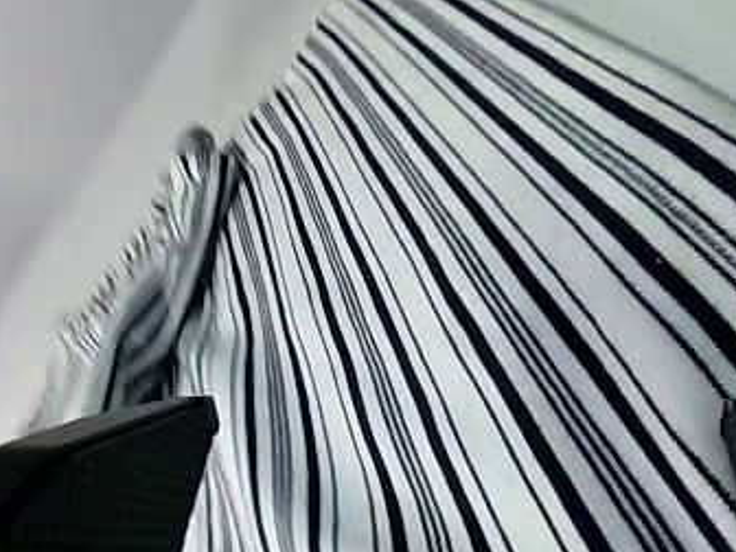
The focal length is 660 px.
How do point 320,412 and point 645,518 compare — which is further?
point 320,412

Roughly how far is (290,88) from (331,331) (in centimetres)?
18.5

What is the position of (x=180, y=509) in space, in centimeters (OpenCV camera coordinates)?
(-2.5, 3.2, 9.2)

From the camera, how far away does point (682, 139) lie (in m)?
0.135

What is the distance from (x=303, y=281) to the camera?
0.854ft

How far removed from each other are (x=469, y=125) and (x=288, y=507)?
12.9cm

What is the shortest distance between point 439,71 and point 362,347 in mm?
103

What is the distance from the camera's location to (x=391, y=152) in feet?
0.804

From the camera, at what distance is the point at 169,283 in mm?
371

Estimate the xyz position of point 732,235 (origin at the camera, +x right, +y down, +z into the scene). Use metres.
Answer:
(0.067, -0.008, 0.116)

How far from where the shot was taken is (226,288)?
31.6 cm

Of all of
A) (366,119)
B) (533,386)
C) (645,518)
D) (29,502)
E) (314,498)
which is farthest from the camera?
(366,119)

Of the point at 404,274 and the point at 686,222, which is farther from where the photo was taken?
the point at 404,274

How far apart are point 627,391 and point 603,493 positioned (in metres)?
0.020

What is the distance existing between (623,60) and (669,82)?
0.019 m

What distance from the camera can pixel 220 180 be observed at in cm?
38.9

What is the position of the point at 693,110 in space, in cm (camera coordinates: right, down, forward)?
(6.8, -3.5, 13.7)

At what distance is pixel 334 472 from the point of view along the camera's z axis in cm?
19.0

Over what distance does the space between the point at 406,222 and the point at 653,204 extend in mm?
95

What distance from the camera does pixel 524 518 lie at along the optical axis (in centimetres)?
12.6

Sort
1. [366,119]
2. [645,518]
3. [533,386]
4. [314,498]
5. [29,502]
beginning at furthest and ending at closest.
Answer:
[366,119] → [314,498] → [533,386] → [645,518] → [29,502]

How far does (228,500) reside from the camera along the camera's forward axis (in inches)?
9.32

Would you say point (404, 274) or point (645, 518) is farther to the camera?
point (404, 274)
